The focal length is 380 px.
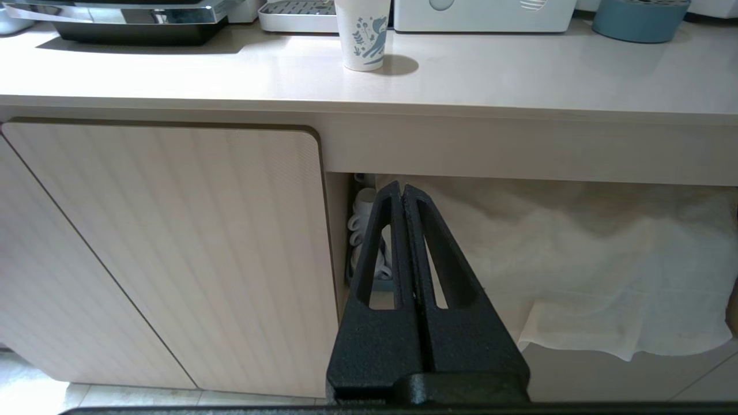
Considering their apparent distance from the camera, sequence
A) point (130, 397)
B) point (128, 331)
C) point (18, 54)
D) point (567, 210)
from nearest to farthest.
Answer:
point (18, 54), point (567, 210), point (128, 331), point (130, 397)

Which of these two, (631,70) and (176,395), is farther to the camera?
(176,395)

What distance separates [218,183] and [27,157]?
0.841 feet

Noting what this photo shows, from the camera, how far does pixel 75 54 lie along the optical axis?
1.755ft

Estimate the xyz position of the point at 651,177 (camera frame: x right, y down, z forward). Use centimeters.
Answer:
(36.2, -4.3, 48.2)

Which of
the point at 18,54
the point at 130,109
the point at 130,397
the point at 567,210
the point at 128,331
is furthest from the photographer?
the point at 130,397

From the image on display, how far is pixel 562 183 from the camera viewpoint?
74.2 cm

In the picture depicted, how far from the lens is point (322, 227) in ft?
1.818

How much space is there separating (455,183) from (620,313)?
1.353 ft

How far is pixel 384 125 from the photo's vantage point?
448 mm

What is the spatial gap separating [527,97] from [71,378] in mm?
1318

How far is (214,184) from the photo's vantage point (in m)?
0.510

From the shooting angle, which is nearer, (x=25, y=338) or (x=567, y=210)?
(x=567, y=210)

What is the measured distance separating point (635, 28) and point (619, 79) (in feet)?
0.534

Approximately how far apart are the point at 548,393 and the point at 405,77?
0.865 metres

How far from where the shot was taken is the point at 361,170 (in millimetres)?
502

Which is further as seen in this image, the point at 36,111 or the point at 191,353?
the point at 191,353

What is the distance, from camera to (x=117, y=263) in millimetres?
645

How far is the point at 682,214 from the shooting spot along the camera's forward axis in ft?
2.291

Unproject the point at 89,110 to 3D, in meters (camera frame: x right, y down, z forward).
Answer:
(-0.342, -0.122, 0.453)

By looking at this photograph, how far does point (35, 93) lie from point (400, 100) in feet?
1.429

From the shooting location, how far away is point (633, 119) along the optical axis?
0.423 meters

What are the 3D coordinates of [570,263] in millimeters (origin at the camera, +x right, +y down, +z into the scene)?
(384, 102, 718)
